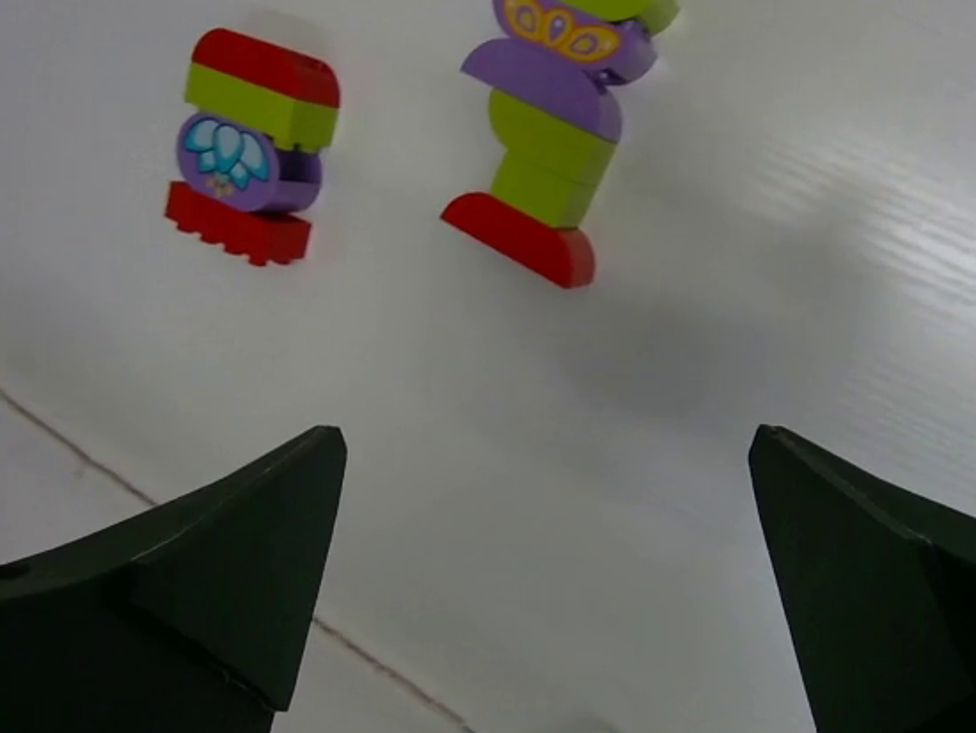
Prompt: Should the gripper move right or left so that it ends up farther from the purple flower-printed brick at (229, 160)?
A. left B. right
Response: B

Prompt: For the gripper to line itself up with the yellow-green brick at (300, 125), does it need to move left or right?
A. right B. left
Response: B

